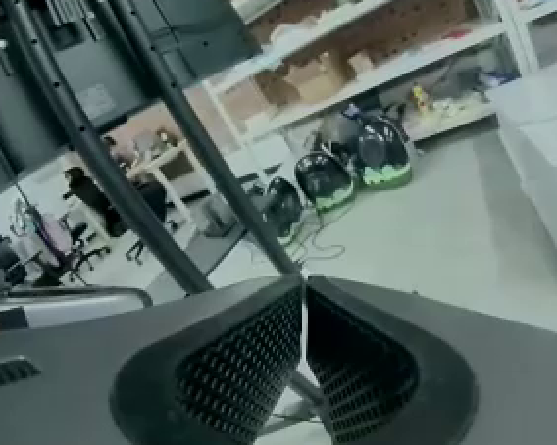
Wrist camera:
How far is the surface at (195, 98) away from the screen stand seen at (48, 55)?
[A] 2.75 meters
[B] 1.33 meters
A
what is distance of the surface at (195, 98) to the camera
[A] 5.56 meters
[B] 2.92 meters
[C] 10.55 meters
B
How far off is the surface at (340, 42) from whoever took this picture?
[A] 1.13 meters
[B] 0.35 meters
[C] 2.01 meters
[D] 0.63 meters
C
